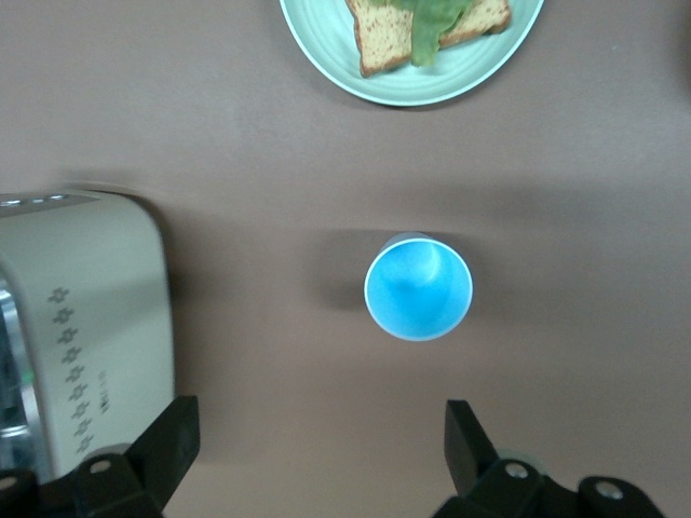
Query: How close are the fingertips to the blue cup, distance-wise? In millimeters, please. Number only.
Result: 229
